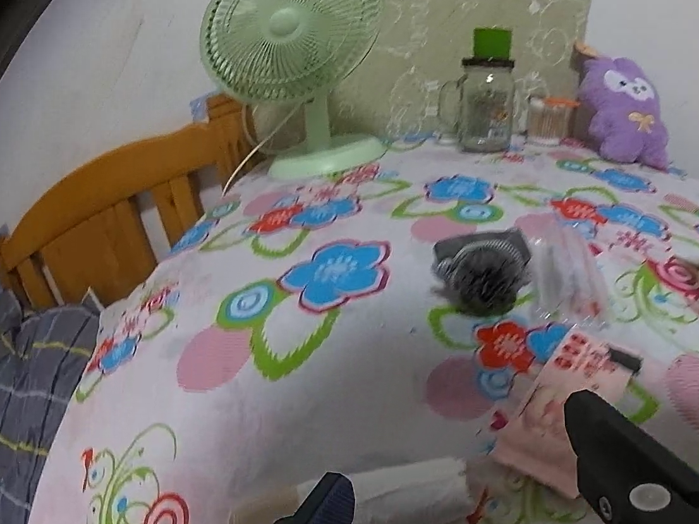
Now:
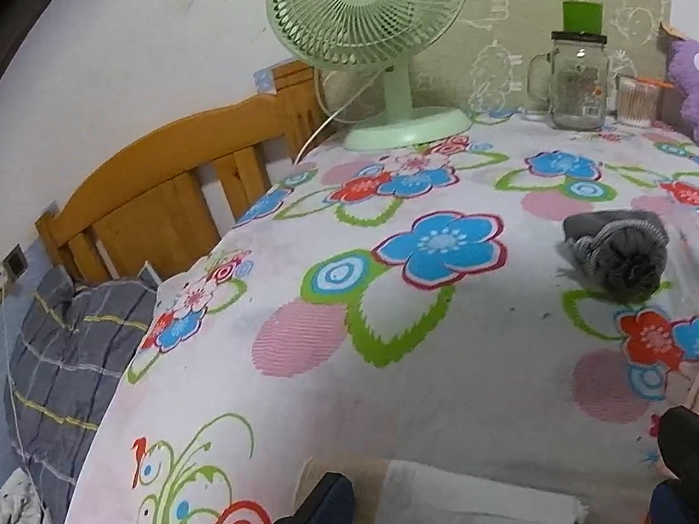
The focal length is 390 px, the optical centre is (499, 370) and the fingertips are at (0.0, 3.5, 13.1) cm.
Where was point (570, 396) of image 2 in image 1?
[422, 399]
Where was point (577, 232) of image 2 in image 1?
[443, 255]
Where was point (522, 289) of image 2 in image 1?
[396, 309]
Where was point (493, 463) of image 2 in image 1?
[355, 455]
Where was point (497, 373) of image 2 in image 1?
[364, 381]
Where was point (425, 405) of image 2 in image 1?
[304, 410]
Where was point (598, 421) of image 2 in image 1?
[445, 419]
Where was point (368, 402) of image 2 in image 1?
[262, 410]
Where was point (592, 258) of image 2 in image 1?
[452, 278]
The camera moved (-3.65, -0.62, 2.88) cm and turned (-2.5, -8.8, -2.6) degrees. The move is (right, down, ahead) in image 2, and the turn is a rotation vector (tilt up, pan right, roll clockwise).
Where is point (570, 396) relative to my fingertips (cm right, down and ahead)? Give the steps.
In image 1: (422, 399)
Lens distortion: small
Corrected for the turn = (422, 399) rotated by (2.5, 8.8, 2.6) degrees = (482, 379)
Shift in x = 482 − 570 = -88 px
Pixels from centre = 482 − 499 = -17 px
Depth = (focal length × move right − pixels from centre × move ahead) / shift = (390 × (-3.65) − (-17) × 2.88) / (-88) = (-1423.5 − (-48.96)) / (-88) = -1374.54 / (-88) = 15.6 cm
Right of the camera = (x − centre x) × depth / focal length = (570 − 499) × 15.6 / 390 = 2.8 cm
Down from the camera = (y − centre y) × depth / focal length = (396 − 370) × 15.6 / 390 = 1.0 cm
Offset = (right, down, depth) − fingertips = (2.8, 1.0, 15.6) − (0.0, 3.5, 13.1) = (2.8, -2.5, 2.5) cm
Would the fingertips close on that exact spot? no
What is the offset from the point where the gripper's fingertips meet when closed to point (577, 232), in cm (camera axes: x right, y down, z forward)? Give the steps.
In image 1: (443, 255)
Lens distortion: too large to triangulate
Depth ≈ 19.3 cm
Right of the camera ≈ 4.1 cm
Down from the camera ≈ -7.2 cm
Offset = (right, down, depth) − fingertips = (4.1, -7.2, 19.3) − (0.0, 3.5, 13.1) = (4.1, -10.7, 6.2) cm
Would the fingertips close on that exact spot? no
